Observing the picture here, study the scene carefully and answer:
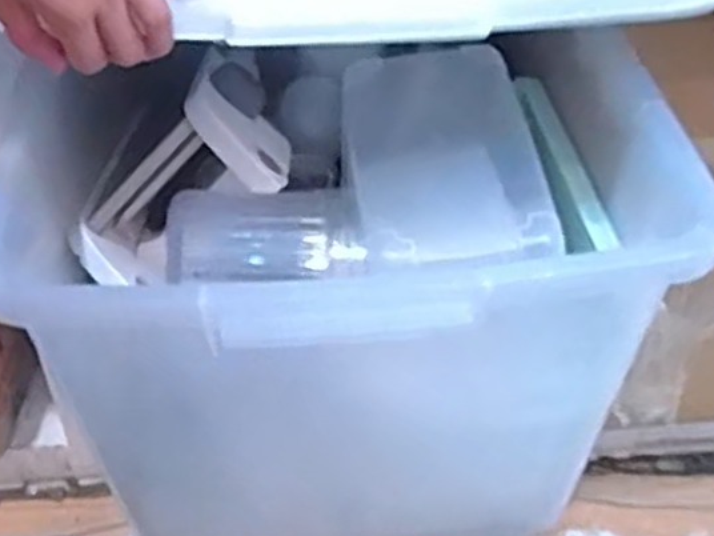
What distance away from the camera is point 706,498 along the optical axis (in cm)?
77.8

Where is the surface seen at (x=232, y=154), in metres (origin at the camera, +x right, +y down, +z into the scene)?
(-0.079, -0.072, 0.575)

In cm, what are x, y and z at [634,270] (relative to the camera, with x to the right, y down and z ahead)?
(13.1, 0.0, 47.0)

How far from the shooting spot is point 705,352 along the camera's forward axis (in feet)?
2.09

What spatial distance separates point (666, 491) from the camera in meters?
0.78

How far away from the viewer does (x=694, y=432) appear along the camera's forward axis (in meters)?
0.80

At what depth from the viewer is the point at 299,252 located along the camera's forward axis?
50.3 cm

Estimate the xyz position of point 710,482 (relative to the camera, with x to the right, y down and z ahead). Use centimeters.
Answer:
(27.5, 16.8, 78.9)

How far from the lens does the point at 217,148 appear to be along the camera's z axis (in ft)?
1.89

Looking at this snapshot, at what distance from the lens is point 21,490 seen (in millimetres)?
766

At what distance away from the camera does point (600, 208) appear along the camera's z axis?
24.18 inches

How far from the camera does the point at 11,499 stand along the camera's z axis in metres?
0.76
